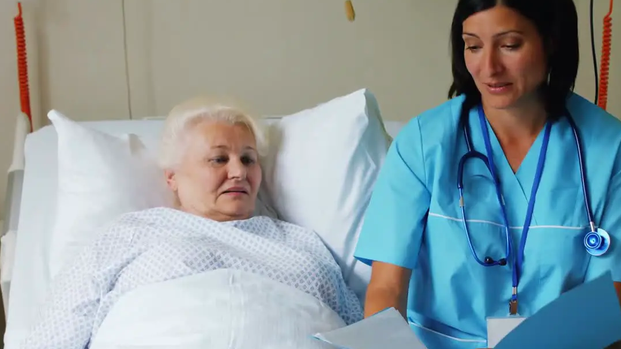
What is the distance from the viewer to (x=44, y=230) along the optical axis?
5.94 ft

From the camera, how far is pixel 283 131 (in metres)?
1.86

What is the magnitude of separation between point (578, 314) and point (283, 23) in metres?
1.59

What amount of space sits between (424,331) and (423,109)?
1168 mm

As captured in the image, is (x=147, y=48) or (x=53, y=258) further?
(x=147, y=48)

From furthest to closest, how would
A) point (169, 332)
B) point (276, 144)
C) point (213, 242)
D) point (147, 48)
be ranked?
point (147, 48) → point (276, 144) → point (213, 242) → point (169, 332)

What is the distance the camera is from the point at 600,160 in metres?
1.31

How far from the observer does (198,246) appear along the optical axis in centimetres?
149

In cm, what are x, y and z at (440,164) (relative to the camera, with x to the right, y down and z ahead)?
(25, -2, 135)

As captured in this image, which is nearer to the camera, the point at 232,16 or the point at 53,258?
the point at 53,258

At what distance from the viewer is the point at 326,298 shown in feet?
4.92

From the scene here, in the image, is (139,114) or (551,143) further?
(139,114)

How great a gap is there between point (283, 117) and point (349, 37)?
1.63ft

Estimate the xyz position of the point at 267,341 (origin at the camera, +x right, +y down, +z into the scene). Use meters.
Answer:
(-0.08, 0.31, 1.27)

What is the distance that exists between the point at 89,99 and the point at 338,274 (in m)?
1.13

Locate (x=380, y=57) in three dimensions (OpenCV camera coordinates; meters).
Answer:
(0.24, -0.40, 2.34)

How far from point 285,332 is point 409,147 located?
44 cm

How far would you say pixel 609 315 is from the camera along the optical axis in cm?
93

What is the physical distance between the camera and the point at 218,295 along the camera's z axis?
4.40 ft

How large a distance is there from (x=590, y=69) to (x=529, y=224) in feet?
4.36

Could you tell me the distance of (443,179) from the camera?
1.35 metres

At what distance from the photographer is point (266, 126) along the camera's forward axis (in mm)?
1829

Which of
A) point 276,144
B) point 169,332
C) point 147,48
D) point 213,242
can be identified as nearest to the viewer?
point 169,332
